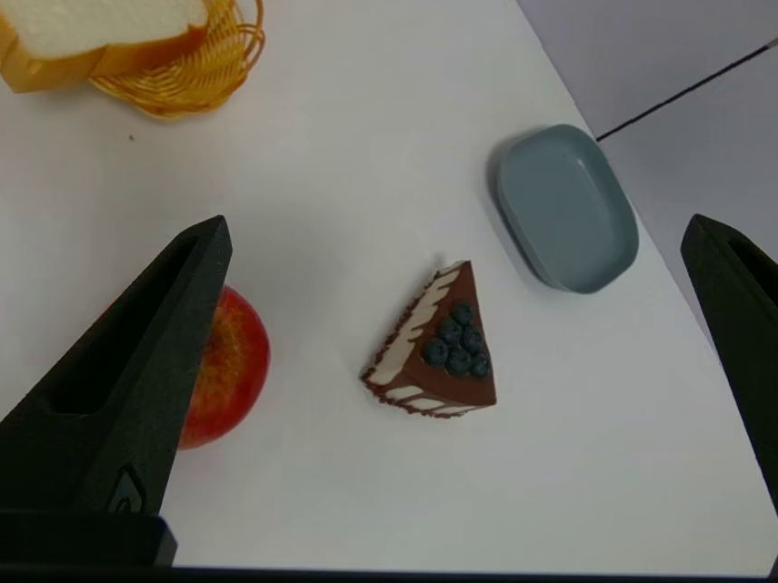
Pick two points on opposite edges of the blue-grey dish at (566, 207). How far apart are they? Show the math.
Actual span ≈ 13.6 cm
Opposite edges: (529, 135), (604, 285)
Span in the image = √((604 − 529)² + (285 − 135)²) = 168 px
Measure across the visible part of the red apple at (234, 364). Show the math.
Actual span ≈ 5.9 cm
Opposite edges: (214, 440), (250, 305)
Span in the image = √((250 − 214)² + (440 − 305)²) = 140 px
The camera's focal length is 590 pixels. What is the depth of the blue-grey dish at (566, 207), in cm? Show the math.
Depth = focal length × actual span / span in the image = 590 × 13.6 / 168 = 47.8 cm
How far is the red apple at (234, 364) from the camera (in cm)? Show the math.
Depth = focal length × actual span / span in the image = 590 × 5.9 / 140 = 24.9 cm
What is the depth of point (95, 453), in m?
0.066
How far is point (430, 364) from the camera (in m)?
0.330
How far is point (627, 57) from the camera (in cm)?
49.9
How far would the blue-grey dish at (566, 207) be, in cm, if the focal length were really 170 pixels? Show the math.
Depth = focal length × actual span / span in the image = 170 × 13.6 / 168 = 13.8 cm
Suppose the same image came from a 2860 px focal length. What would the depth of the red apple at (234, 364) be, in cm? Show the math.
Depth = focal length × actual span / span in the image = 2860 × 5.9 / 140 = 120.5 cm
